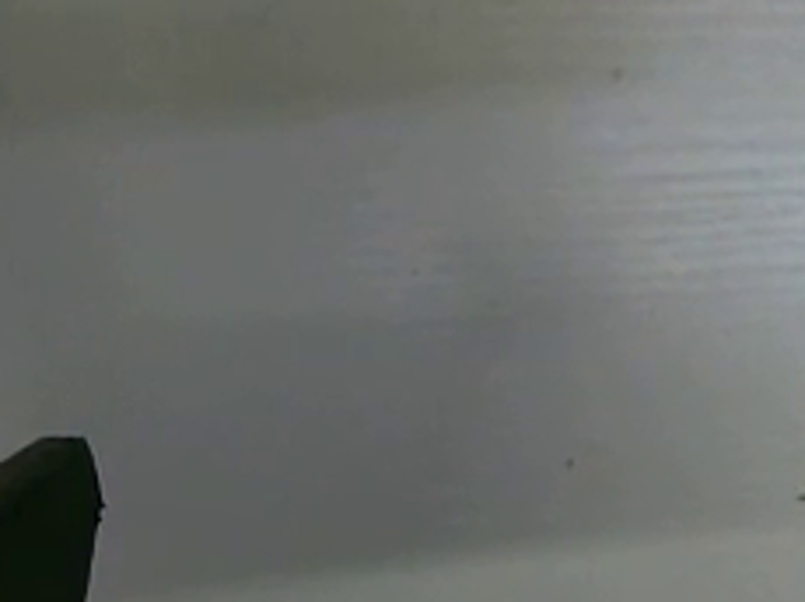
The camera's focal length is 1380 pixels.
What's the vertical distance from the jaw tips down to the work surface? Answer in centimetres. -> around 7.0 cm
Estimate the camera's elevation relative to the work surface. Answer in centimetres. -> around 19.7 cm
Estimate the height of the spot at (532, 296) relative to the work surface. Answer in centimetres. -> around 0.0 cm
